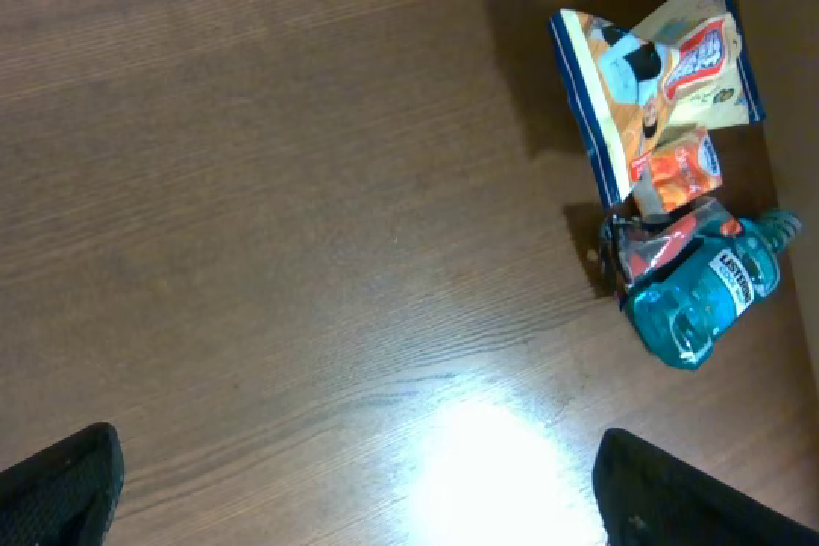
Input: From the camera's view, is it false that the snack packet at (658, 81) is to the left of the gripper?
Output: yes
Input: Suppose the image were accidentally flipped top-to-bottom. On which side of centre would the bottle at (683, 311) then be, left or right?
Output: right
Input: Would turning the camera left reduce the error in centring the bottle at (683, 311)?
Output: no
